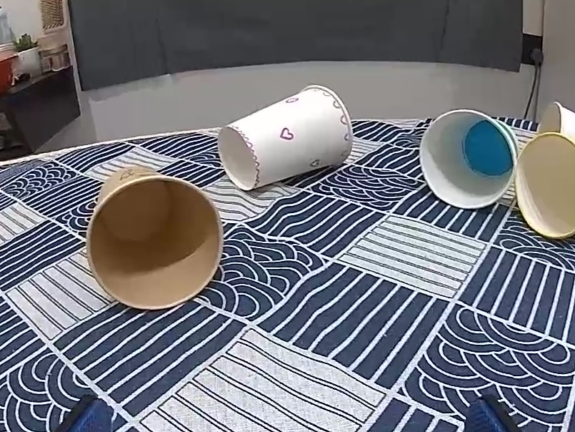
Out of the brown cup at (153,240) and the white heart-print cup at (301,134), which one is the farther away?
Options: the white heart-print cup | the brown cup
the white heart-print cup

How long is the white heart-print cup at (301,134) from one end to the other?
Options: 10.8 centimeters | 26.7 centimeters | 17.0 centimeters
10.8 centimeters

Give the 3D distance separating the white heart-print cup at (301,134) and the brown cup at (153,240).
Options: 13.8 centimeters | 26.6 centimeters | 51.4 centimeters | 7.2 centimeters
13.8 centimeters

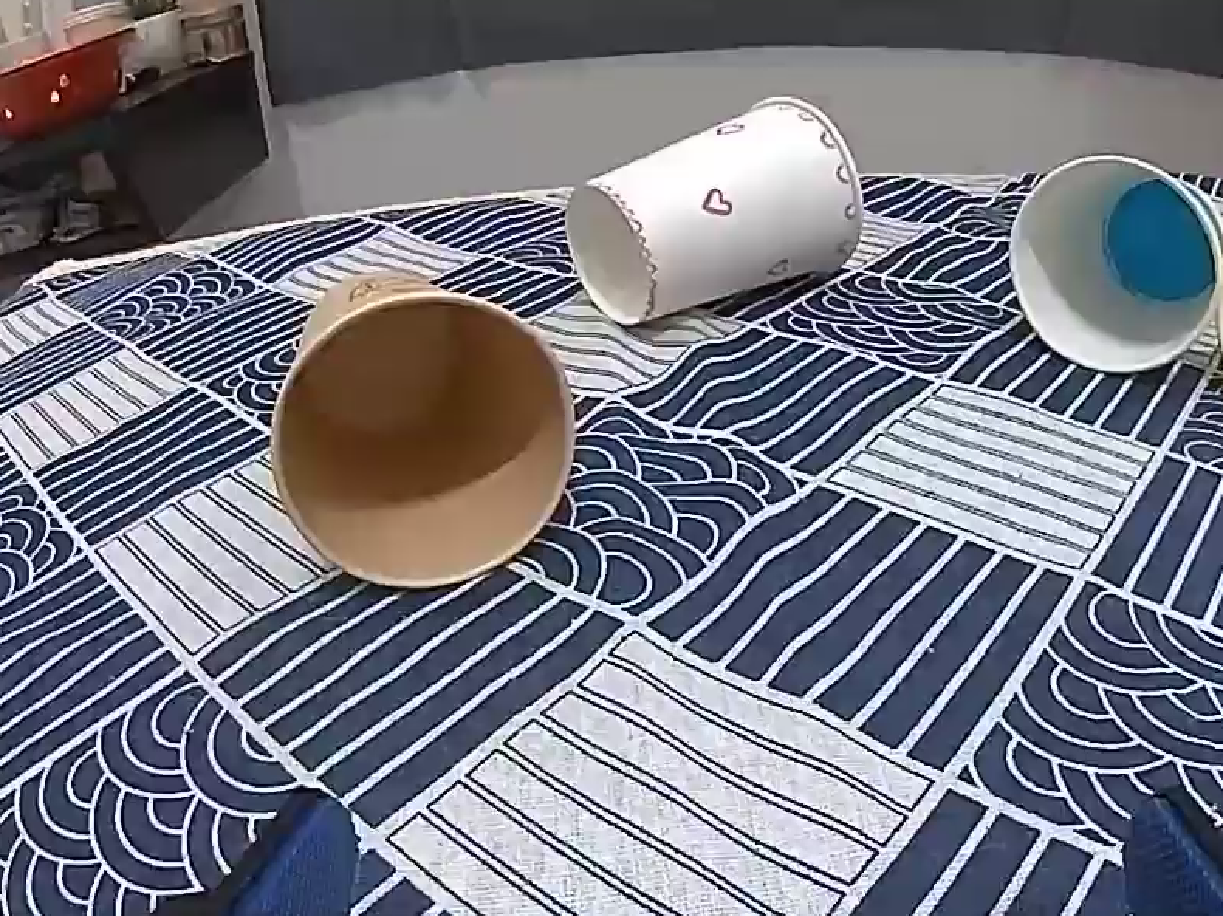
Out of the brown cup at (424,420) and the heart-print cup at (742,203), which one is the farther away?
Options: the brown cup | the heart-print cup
the heart-print cup

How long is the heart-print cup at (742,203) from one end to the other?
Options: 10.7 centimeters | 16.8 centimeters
10.7 centimeters

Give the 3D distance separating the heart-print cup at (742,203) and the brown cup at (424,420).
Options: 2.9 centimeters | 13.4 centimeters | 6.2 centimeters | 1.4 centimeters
13.4 centimeters

